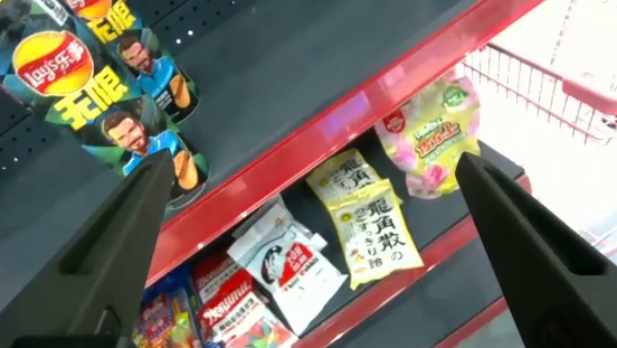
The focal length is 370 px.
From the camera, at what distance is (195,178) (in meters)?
0.331

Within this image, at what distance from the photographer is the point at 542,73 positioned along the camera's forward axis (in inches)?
22.29

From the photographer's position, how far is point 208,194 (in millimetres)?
339

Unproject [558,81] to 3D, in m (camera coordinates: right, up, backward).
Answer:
(0.357, 0.133, -0.549)

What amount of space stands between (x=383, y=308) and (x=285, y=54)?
0.806 meters

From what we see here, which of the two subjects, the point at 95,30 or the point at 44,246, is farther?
the point at 44,246

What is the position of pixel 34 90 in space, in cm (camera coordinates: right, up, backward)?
(-18.1, 5.5, -23.4)

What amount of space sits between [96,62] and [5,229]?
1.133 feet

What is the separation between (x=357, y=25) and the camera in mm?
409

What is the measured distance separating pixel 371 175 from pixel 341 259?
18.5cm

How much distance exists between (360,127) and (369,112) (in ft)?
0.053

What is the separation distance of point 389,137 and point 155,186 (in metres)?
0.552

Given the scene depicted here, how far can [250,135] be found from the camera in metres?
0.360

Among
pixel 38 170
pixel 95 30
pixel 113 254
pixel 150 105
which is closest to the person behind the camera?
pixel 113 254

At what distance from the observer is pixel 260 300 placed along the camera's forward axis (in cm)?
69.1

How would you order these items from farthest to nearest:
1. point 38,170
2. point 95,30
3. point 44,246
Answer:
point 38,170, point 44,246, point 95,30

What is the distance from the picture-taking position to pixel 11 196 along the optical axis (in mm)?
495

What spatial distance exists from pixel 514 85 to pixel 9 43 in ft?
2.222

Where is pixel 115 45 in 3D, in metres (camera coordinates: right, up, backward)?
(-0.187, 0.125, -0.350)

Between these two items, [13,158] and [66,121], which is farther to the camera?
[13,158]

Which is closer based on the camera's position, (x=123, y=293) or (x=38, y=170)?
(x=123, y=293)

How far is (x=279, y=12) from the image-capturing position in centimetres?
49.8

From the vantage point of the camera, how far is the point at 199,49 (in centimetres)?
52.6
